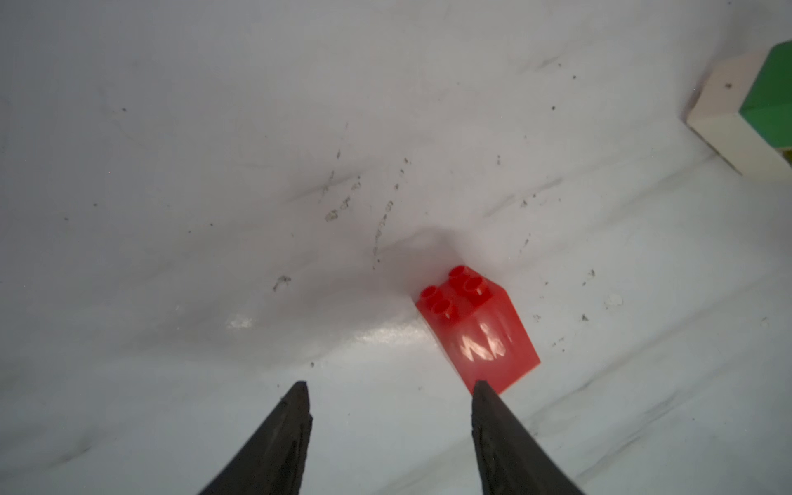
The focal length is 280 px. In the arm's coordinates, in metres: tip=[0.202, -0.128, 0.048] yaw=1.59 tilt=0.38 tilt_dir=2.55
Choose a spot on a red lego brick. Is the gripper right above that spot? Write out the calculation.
Red lego brick: pixel (468, 312)
Where the gripper would land: (374, 341)
Gap right in the image ≈ 0.031 m
Gap up in the image ≈ 0.023 m
Image right, in the arm's axes = (cos(yaw), sin(yaw)) = (cos(1.59), sin(1.59)) = (-0.019, 1.000)
Image up, in the arm's axes = (-sin(yaw), cos(yaw)) = (-1.000, -0.019)
Move = gap right × image right + gap up × image up = 0.031 × (-0.019, 1.000) + 0.023 × (-1.000, -0.019) = (-0.024, 0.031) m
Target = tip + move = (0.202, -0.128) + (-0.024, 0.031) = (0.178, -0.097) m
Distance to move = √((-0.024)² + 0.031²) = 0.039 m
Lined up (within 0.02 m)? 0.039 ≥ 0.02, so no
